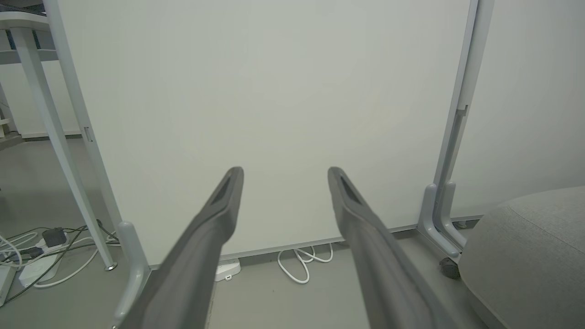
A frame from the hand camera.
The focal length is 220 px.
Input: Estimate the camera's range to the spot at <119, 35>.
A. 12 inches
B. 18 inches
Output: B. 18 inches
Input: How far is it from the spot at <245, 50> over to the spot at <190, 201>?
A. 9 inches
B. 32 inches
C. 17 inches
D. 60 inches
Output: C. 17 inches
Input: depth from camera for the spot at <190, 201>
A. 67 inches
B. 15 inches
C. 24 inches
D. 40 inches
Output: C. 24 inches
